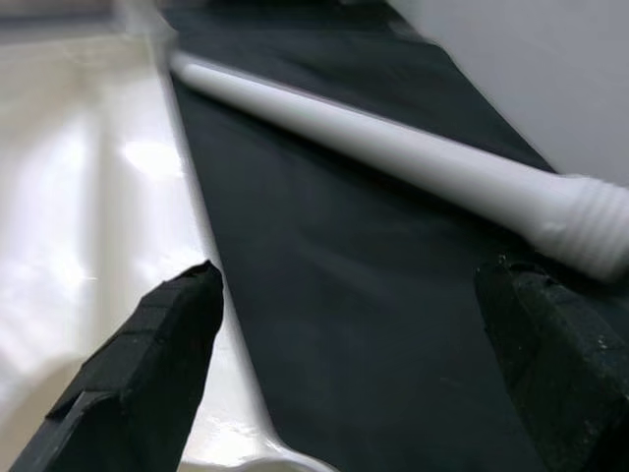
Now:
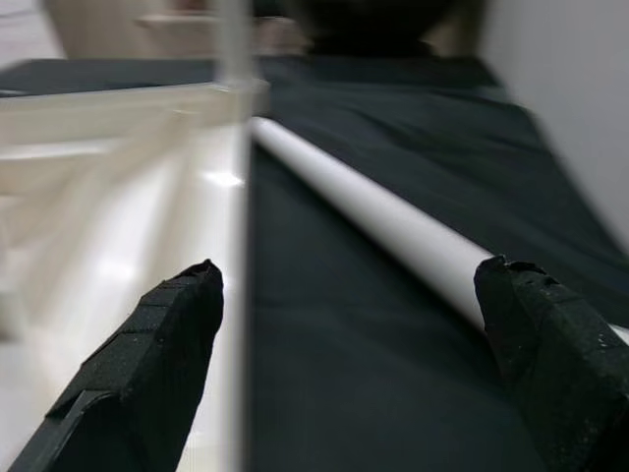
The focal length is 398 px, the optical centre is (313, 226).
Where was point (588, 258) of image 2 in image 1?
hidden
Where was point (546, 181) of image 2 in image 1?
[467, 104]
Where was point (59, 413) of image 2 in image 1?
on the gripper
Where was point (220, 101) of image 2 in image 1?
[123, 49]
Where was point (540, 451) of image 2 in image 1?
on the gripper
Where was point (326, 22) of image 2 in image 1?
out of view
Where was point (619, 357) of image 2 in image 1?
on the gripper
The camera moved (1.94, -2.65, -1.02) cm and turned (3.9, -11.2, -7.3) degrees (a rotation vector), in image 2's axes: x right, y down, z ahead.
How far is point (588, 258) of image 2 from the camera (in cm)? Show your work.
Same point in image 1: hidden, so can't triangulate
Depth ~ 28.1 cm
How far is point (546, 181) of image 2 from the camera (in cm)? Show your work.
Same point in image 1: (467, 104)
Lens distortion: small
Corrected for the turn = (467, 104) rotated by (-3.9, 11.2, 7.3) degrees = (576, 149)
Disparity in y = 149 - 181 = -32 px
Pixels from centre = 149 - 226 = -77 px
Depth = (focal length * move down - pixels from centre * move ahead) / disparity = (398 * (-2.65) - (-77) * (-1.02)) / (-32) = (-1054.7 - 78.54) / (-32) = -1133.24 / (-32) = 35.4 cm
